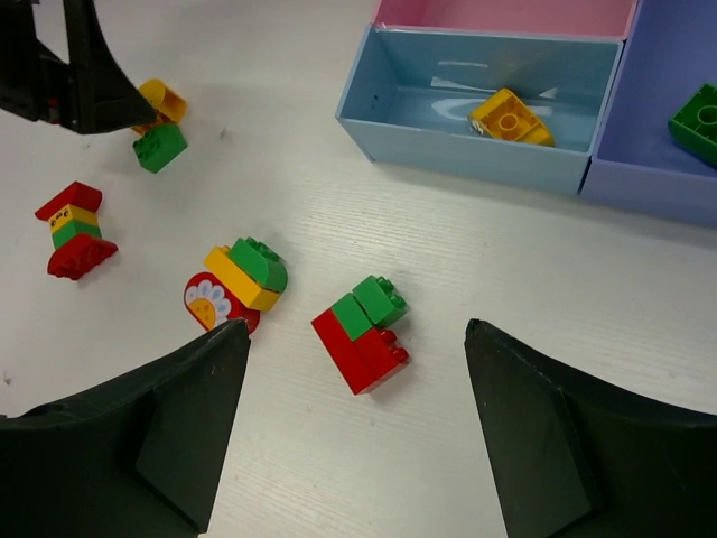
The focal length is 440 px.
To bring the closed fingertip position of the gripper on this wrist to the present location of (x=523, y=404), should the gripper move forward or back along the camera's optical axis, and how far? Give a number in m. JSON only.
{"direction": "back", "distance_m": 0.054}

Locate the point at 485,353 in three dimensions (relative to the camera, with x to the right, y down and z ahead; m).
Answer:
(0.037, 0.024, 0.125)

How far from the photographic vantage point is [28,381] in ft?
1.514

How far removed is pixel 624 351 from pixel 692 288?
0.057m

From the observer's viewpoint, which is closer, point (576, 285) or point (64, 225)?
point (576, 285)

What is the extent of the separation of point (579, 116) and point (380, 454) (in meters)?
0.286

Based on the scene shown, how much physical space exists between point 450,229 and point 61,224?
0.390 metres

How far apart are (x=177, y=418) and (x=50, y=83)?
0.360 m

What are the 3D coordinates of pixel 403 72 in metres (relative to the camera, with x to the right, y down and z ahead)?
(0.040, -0.156, 0.353)

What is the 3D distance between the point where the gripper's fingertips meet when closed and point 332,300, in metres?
0.212

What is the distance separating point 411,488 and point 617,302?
189 mm

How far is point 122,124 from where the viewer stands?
385 millimetres

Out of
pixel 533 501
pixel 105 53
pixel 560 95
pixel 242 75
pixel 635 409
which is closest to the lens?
pixel 635 409

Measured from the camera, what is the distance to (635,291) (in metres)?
0.286

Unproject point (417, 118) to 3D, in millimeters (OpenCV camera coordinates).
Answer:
(52, -123, 363)

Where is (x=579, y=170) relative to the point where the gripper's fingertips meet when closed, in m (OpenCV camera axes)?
(0.136, -0.079, 0.116)

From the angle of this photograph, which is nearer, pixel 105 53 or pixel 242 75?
pixel 105 53

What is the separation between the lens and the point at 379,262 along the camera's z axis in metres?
0.353

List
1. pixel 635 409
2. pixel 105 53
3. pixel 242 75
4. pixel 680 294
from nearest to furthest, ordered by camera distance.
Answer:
1. pixel 635 409
2. pixel 680 294
3. pixel 105 53
4. pixel 242 75

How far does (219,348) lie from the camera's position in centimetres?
12.1

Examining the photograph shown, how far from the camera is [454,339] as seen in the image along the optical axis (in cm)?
32.0

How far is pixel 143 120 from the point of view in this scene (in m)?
0.403

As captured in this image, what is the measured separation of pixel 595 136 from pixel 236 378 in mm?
231

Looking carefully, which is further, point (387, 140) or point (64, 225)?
point (64, 225)

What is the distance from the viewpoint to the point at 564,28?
1.100 ft

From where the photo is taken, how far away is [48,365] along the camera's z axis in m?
0.456

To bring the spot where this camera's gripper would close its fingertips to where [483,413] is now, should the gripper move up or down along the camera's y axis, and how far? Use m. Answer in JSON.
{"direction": "down", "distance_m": 0.022}
